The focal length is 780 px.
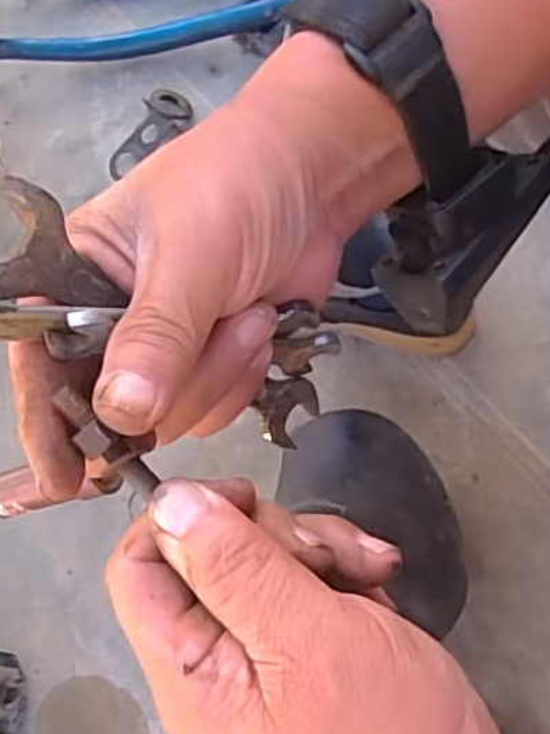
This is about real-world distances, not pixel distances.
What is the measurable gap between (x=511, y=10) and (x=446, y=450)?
0.533 m

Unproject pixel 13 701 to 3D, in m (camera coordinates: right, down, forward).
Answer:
(-0.225, 0.287, 0.623)

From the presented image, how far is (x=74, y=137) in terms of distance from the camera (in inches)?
32.98

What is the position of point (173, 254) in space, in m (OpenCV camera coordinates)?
(-0.028, -0.030, 0.215)

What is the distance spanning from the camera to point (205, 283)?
0.711ft

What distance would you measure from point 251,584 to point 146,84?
73.6 cm

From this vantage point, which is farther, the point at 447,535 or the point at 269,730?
the point at 447,535

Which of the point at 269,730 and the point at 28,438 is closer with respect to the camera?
the point at 269,730

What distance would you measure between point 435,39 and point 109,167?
617mm

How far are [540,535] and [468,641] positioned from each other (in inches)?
4.49

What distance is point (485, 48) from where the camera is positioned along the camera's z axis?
0.267m

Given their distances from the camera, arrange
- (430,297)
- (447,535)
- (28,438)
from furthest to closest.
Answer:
(447,535) → (430,297) → (28,438)

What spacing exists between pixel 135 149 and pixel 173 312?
0.654 meters

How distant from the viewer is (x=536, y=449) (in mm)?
751

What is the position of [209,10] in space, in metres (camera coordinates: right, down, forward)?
(-0.078, -0.386, 0.904)

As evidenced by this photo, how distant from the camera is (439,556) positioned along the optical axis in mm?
607

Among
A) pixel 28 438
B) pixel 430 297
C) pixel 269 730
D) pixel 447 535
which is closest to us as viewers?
pixel 269 730

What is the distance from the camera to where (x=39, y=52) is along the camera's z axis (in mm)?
829

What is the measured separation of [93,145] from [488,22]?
0.637 metres

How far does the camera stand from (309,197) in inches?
9.92

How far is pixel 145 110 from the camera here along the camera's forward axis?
818mm

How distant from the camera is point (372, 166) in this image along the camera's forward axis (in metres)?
0.266

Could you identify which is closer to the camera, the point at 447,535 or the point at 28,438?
the point at 28,438
